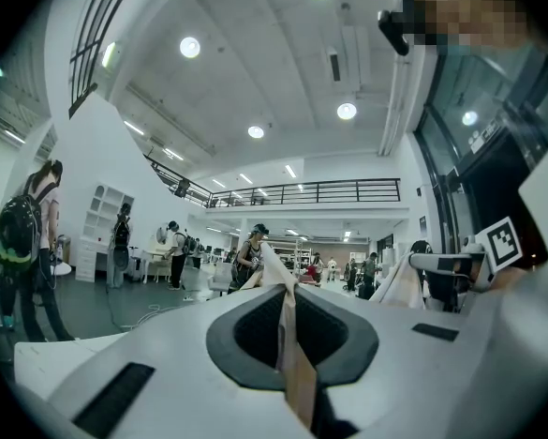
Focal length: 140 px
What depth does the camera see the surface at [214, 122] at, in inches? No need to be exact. 195
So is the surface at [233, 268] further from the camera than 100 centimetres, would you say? yes
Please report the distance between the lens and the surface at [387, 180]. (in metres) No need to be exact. 3.52
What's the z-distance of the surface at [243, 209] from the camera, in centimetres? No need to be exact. 529
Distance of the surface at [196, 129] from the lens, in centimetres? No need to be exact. 538
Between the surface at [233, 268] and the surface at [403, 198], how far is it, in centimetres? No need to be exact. 474
